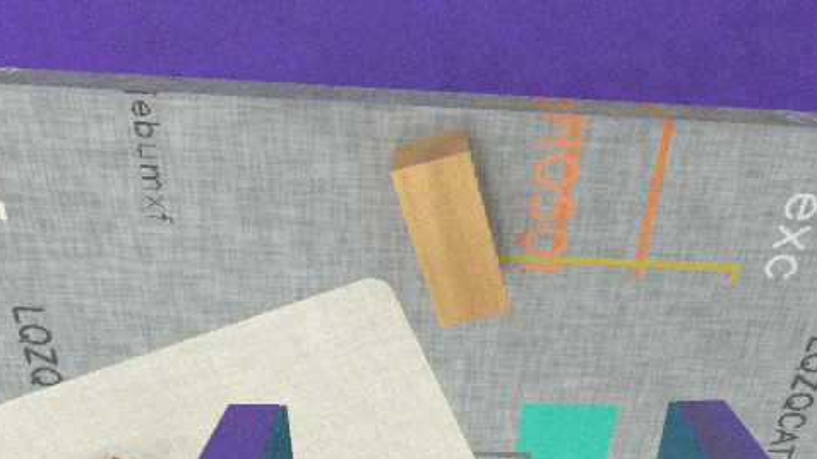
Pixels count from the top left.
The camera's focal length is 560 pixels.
Which way is the spot at x=12, y=165 from the gripper, left or right?
left
The block at x=449, y=226 — how far ahead of the fingertips along the approach axis?
about 9.0 cm
In the end effector frame, what up/down move lines me up with the block at x=449, y=226?
up 0.4 cm
Give the horizontal offset in the image from the fingertips to the block at x=449, y=226.
left 0.2 cm
How far is it, along the gripper's heading, from the fingertips to the spot at x=12, y=165?
about 11.9 cm
How much should the hand move up or down, in its own frame, to line up with the spot at x=12, y=165?
up 1.7 cm
